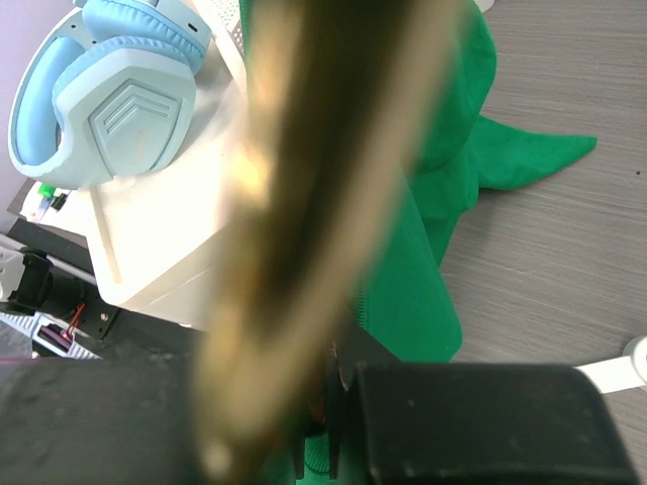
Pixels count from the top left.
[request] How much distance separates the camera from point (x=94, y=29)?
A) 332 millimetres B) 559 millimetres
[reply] A)
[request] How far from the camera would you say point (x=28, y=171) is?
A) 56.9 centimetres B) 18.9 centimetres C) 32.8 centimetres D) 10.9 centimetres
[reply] C)
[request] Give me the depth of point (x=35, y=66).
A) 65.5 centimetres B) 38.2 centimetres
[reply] B)
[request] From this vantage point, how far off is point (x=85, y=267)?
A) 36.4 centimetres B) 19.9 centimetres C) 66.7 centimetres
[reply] C)
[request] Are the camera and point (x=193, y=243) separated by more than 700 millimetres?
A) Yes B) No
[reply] B)
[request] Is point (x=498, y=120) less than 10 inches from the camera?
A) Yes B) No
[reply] B)
